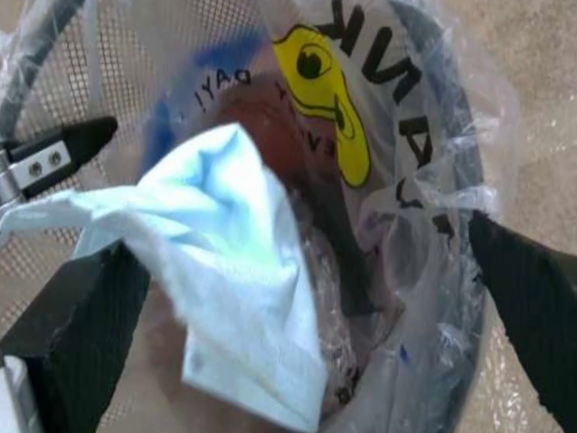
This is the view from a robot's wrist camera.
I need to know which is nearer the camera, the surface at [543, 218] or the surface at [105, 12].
Should be the surface at [105, 12].

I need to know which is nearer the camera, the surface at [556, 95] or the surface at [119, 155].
Should be the surface at [119, 155].

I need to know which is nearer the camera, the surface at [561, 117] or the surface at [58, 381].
Should be the surface at [58, 381].

